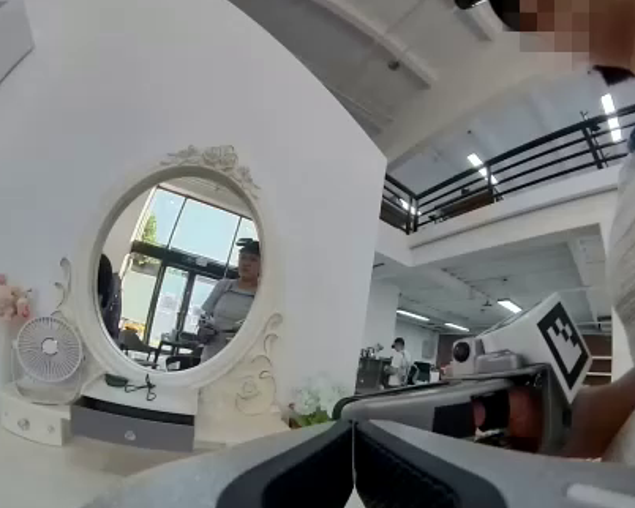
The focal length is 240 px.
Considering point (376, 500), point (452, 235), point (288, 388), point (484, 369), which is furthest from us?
point (452, 235)

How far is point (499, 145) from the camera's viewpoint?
3561 millimetres

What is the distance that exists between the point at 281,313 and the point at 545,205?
2566mm

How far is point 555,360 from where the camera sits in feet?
0.30

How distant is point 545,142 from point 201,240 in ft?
11.23

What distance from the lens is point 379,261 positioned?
10.388 ft

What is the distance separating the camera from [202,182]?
2.420ft

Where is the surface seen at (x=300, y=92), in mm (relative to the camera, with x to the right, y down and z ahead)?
(-85, -698, 979)

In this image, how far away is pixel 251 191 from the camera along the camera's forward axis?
750mm

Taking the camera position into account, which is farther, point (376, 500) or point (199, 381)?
point (199, 381)

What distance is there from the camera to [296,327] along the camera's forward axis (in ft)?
2.38

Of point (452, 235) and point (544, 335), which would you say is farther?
point (452, 235)

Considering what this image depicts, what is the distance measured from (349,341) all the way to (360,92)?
4809 mm

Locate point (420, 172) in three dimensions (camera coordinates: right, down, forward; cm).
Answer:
(197.7, -167.6, 446.4)

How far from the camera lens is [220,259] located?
0.74m

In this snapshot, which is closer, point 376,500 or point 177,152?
point 376,500

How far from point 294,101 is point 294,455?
3.700 ft

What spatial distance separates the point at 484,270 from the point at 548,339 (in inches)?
152.36

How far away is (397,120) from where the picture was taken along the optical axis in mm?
4494

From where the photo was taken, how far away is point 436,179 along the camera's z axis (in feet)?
14.30

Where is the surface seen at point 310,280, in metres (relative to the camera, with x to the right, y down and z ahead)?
(-0.025, 0.086, 0.798)

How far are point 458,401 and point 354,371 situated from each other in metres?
0.80

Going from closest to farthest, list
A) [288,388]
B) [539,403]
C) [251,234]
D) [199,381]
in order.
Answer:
[539,403] < [199,381] < [288,388] < [251,234]
